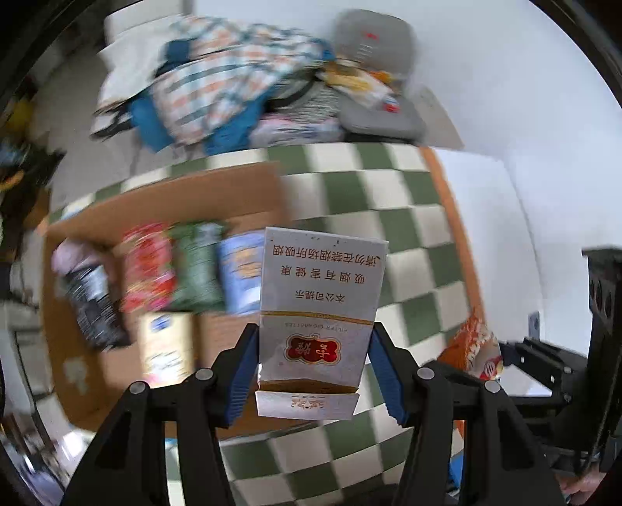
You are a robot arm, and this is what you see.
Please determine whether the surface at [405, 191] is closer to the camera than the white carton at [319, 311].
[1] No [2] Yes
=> [1]
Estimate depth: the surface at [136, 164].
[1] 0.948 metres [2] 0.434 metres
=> [1]
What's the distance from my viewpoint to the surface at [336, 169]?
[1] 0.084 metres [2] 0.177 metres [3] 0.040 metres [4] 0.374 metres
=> [4]
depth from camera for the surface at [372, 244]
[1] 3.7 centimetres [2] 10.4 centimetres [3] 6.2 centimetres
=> [2]
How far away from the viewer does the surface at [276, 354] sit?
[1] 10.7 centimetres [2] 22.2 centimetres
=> [1]
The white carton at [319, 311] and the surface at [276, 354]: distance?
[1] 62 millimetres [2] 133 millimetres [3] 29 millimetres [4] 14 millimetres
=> [3]
